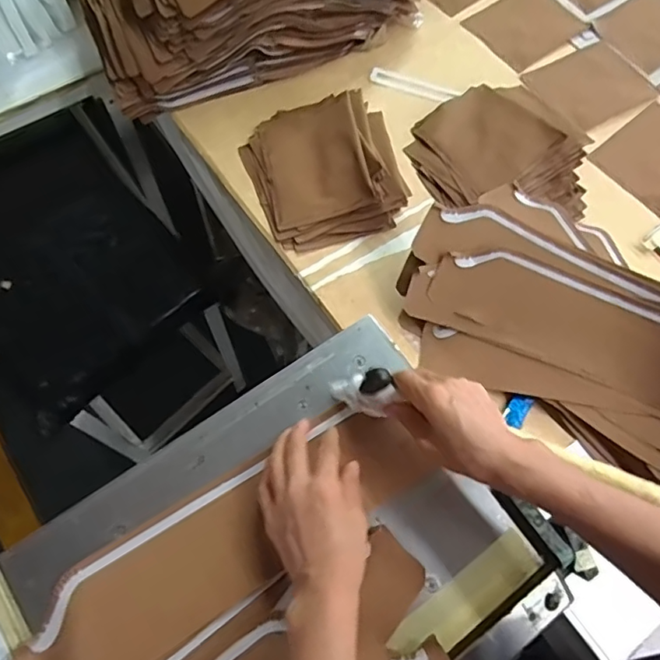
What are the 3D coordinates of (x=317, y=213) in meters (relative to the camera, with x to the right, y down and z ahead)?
(-0.017, -0.160, 0.753)

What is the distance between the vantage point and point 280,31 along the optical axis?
0.834m

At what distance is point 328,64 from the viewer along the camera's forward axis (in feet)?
2.985

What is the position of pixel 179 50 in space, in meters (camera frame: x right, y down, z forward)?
(-0.223, -0.415, 0.814)

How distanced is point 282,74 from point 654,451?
756mm

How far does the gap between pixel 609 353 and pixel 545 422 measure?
0.110m

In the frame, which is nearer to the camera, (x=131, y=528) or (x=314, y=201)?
(x=131, y=528)

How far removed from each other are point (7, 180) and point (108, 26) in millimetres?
971

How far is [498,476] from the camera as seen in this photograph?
0.415 metres

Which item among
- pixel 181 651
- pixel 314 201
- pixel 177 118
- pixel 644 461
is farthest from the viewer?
pixel 177 118

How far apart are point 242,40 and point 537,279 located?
0.551 meters

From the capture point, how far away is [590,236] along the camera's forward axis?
739 mm

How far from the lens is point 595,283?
65.3 cm

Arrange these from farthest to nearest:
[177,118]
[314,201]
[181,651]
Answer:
1. [177,118]
2. [314,201]
3. [181,651]

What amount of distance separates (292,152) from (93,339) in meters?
0.440

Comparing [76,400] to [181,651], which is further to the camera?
[76,400]

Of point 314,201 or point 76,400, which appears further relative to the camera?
point 76,400

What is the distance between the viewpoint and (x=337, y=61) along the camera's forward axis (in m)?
0.916

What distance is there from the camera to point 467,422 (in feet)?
1.427

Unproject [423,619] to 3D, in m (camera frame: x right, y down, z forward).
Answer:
(0.079, 0.245, 0.466)

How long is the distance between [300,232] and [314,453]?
366 millimetres

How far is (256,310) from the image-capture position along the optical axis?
107.8 cm

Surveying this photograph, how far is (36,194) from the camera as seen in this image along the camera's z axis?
5.411 ft
